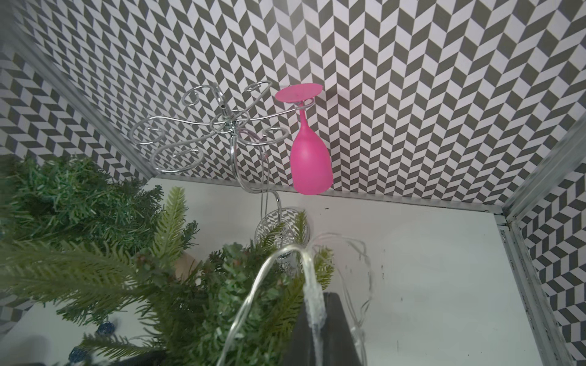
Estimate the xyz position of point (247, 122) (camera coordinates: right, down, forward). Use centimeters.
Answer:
(-12.3, -14.7, 51.3)

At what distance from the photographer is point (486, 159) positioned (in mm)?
429

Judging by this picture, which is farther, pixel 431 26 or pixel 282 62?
pixel 282 62

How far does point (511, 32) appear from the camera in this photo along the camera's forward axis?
11.09 inches

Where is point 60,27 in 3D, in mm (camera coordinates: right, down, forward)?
(-535, -332, 463)

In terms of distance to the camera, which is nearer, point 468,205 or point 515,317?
point 515,317

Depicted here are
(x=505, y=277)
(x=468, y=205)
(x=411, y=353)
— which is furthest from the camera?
(x=468, y=205)

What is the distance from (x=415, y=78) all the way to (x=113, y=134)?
0.893m

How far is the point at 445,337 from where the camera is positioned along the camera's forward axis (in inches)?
14.91

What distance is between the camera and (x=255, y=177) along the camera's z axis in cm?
68.6

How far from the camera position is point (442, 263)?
46.0 cm

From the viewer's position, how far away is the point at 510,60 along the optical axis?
0.995ft

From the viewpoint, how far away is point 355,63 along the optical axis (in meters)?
0.355

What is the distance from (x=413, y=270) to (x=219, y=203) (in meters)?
0.564

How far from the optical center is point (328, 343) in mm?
67

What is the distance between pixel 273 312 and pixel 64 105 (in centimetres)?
83.6

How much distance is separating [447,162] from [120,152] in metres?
1.008

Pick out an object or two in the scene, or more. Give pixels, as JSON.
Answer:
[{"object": "string light", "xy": [254, 285]}]
